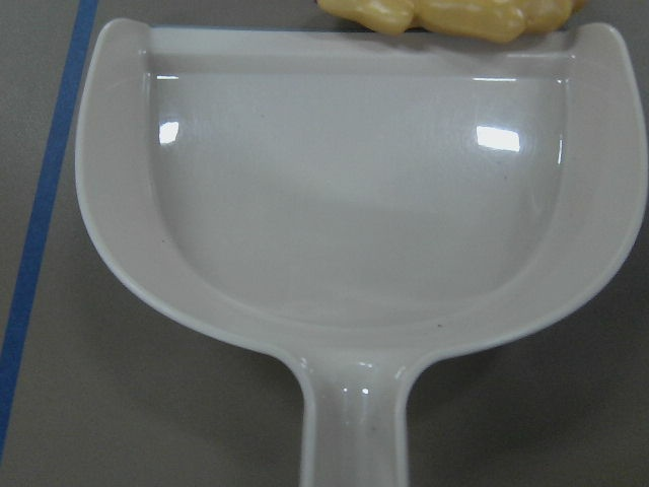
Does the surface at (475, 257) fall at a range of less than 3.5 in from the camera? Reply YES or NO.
NO
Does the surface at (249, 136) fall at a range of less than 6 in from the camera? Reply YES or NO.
NO
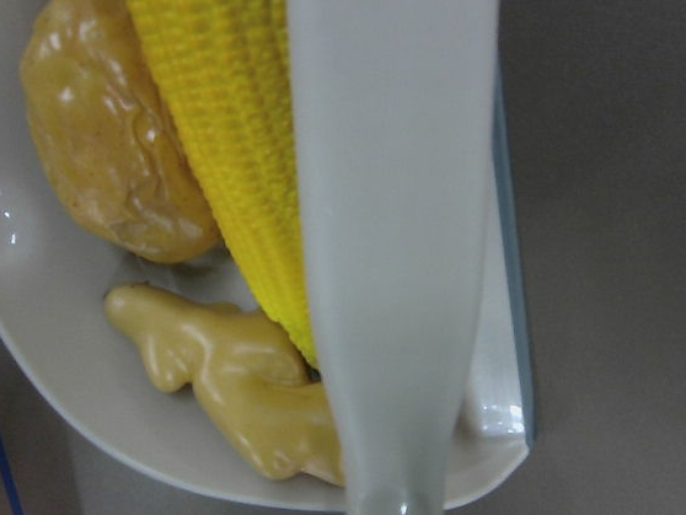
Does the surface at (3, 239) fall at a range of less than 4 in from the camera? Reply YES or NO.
NO
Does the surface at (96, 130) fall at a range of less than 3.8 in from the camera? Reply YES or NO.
NO
